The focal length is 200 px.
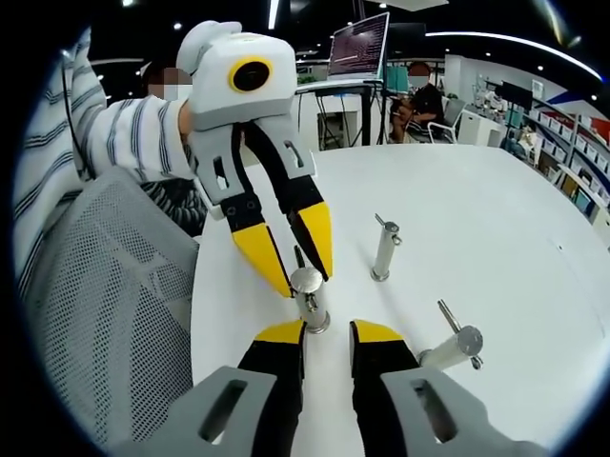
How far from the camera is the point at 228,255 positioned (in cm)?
22.4

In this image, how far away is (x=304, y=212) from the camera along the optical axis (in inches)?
4.80

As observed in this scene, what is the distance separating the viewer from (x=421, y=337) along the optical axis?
137mm

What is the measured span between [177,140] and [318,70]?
571.9 centimetres

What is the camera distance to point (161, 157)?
0.144 metres

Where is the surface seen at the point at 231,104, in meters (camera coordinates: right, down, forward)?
(-0.055, -0.081, 0.100)

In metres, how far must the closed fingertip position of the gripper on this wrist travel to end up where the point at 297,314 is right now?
0.046

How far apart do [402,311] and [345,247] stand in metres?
0.095

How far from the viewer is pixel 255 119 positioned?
127mm

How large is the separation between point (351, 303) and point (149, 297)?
21.1 cm

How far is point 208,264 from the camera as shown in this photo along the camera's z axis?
214 millimetres

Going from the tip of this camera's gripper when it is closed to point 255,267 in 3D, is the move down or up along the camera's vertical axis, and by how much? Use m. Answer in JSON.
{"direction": "up", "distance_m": 0.043}

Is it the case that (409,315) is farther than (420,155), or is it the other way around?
(420,155)

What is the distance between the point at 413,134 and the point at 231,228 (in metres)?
2.180

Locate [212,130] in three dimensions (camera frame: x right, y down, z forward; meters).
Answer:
(-0.074, -0.071, 0.114)

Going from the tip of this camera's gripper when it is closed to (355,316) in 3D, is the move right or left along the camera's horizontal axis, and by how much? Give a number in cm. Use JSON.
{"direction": "right", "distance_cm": 2.8}

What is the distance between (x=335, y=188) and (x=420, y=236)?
153 mm

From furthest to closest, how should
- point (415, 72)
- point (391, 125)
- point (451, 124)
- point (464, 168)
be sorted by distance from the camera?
point (391, 125), point (451, 124), point (415, 72), point (464, 168)

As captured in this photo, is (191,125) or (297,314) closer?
(191,125)

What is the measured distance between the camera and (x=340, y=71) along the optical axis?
545 mm

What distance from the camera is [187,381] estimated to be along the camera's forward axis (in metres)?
0.133

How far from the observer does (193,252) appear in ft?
0.780

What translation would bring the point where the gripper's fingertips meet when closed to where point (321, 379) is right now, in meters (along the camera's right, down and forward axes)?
(-0.001, 0.047, -0.004)

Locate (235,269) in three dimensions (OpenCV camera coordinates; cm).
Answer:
(-9.0, 4.1, 20.7)

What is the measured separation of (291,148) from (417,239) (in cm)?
17.7

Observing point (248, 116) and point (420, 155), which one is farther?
point (420, 155)

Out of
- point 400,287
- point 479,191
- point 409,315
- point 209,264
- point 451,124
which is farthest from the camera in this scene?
point 451,124
